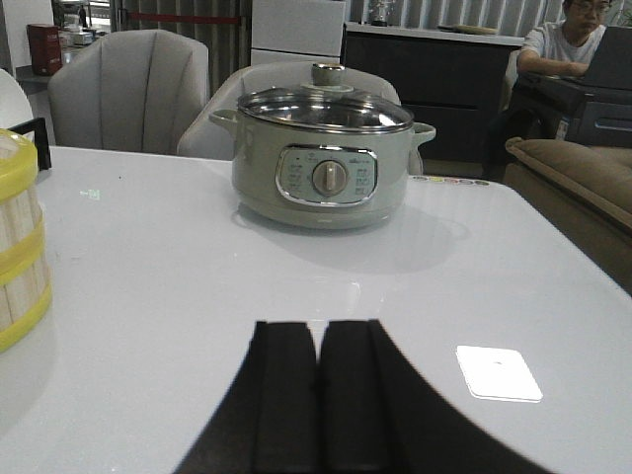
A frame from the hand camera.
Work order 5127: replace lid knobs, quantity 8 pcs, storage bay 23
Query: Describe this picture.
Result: A robot or hand-held gripper points over a white table with an electric pot on it and a round yellow-and-cream object at the left, while chairs and a person at a laptop are in the background.
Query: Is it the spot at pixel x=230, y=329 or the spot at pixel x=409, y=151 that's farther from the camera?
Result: the spot at pixel x=409, y=151
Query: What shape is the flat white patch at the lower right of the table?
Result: It is a four-sided, roughly rectangular patch.
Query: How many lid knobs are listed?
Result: 8 pcs
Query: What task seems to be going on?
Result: Possibly reaching toward the pot
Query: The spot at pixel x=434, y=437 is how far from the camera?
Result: 7.8 cm
